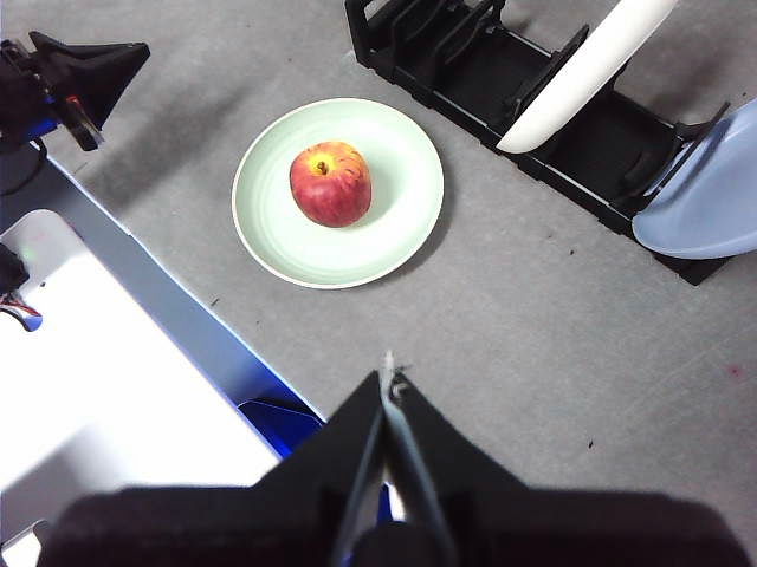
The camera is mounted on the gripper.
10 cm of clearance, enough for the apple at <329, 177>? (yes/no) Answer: Yes
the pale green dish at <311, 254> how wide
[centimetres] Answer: 19.7 cm
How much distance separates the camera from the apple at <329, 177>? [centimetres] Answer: 45.0 cm
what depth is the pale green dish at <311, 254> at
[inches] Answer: 19.5 in
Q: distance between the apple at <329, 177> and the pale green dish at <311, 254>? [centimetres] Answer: 8.1 cm
